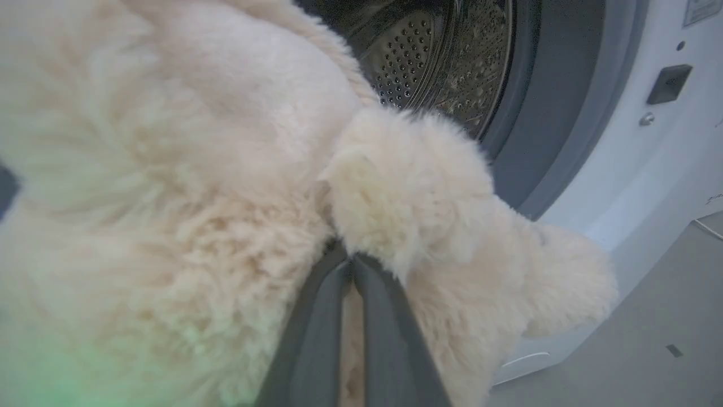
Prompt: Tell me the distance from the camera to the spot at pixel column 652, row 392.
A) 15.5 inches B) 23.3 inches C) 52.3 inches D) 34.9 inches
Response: A

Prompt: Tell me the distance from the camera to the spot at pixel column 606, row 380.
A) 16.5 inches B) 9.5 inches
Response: A

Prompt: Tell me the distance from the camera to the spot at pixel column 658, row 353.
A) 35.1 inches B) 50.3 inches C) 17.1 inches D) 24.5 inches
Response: C

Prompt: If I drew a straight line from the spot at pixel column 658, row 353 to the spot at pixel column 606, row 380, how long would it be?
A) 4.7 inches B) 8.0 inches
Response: A

